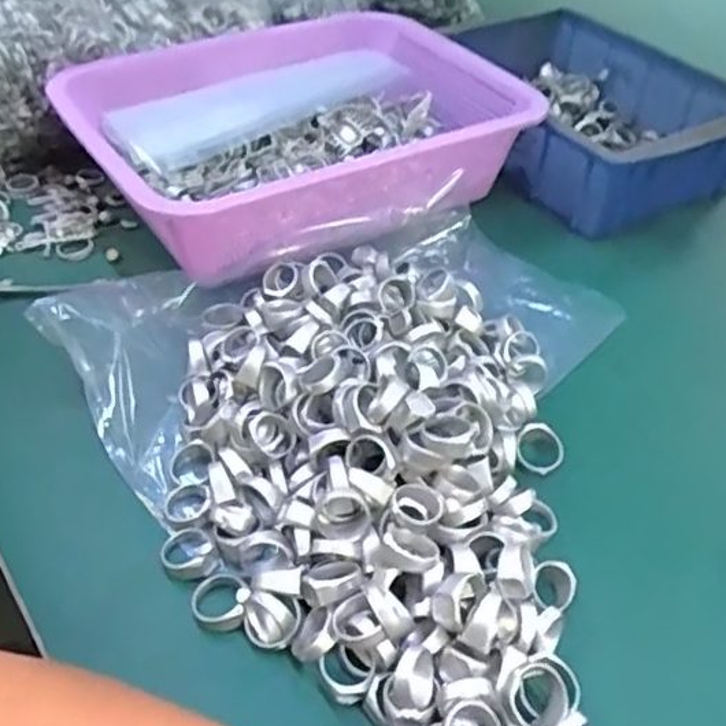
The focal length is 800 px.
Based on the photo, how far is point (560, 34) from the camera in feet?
2.441

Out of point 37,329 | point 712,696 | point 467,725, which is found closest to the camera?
point 467,725

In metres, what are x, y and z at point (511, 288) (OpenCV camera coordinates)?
(0.100, -0.050, 0.542)

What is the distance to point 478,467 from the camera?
38.6cm

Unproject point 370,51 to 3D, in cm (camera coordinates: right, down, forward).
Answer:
(0.6, -26.1, 67.8)

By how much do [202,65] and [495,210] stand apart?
25.0cm

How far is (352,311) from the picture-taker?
45.3cm

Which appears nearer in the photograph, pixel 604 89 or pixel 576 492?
pixel 576 492

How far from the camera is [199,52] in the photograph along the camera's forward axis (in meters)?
0.616

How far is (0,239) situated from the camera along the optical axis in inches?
21.33

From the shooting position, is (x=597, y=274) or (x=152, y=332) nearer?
(x=152, y=332)

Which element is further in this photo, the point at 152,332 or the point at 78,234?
the point at 78,234

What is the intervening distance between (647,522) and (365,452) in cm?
15.1

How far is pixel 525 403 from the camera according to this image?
44.1cm

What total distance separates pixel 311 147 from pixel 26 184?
0.217m

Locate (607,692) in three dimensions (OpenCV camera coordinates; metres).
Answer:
(0.102, 0.137, 0.332)

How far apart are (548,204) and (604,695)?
1.225 feet

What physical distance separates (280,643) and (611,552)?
0.550ft

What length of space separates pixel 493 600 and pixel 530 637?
0.069 ft

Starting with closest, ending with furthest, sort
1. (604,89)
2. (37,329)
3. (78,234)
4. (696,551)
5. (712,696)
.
1. (712,696)
2. (696,551)
3. (37,329)
4. (78,234)
5. (604,89)

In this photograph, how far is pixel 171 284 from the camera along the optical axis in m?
0.491

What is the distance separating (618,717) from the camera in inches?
12.77

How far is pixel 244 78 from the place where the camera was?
2.126ft
